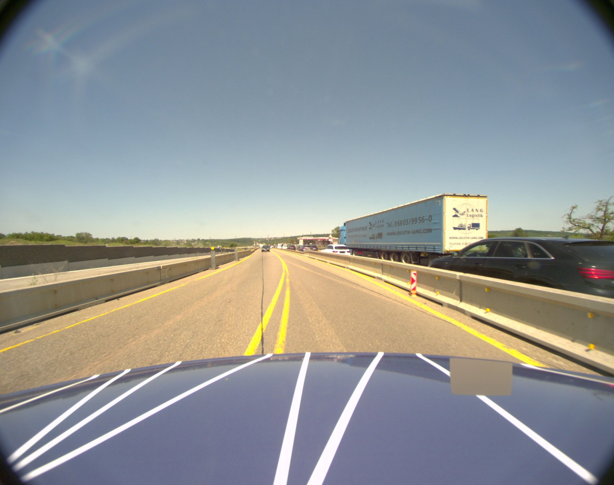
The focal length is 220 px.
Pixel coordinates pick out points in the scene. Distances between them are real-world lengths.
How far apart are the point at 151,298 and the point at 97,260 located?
181 ft

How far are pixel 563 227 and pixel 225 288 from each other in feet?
175

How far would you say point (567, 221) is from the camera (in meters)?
35.5

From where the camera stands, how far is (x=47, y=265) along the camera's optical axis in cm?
3528

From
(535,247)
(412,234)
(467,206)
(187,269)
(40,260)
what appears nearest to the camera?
(535,247)

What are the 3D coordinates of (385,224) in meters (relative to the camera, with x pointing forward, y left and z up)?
(15.94, -5.70, 1.54)

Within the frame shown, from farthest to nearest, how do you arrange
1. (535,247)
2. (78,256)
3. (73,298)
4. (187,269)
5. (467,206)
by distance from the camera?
1. (78,256)
2. (187,269)
3. (467,206)
4. (73,298)
5. (535,247)

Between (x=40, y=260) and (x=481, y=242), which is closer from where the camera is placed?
(x=481, y=242)

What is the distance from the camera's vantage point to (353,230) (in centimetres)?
2206

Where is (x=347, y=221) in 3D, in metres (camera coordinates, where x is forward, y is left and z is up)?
(23.36, -4.28, 2.50)

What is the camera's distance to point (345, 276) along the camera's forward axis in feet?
33.1

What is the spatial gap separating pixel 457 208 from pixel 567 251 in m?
7.25

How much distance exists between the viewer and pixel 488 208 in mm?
10519

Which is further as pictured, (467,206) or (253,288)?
(467,206)

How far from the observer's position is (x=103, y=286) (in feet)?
20.9

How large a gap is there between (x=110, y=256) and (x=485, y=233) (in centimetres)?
6718

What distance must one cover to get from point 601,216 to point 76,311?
5885 centimetres

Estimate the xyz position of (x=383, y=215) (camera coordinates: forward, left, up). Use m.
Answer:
(16.14, -5.65, 2.17)

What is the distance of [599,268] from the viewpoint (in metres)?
3.22

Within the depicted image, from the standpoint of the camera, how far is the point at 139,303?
21.8 ft

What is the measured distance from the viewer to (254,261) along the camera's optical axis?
803 inches

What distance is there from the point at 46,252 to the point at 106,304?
47.3m

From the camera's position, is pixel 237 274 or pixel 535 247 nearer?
pixel 535 247
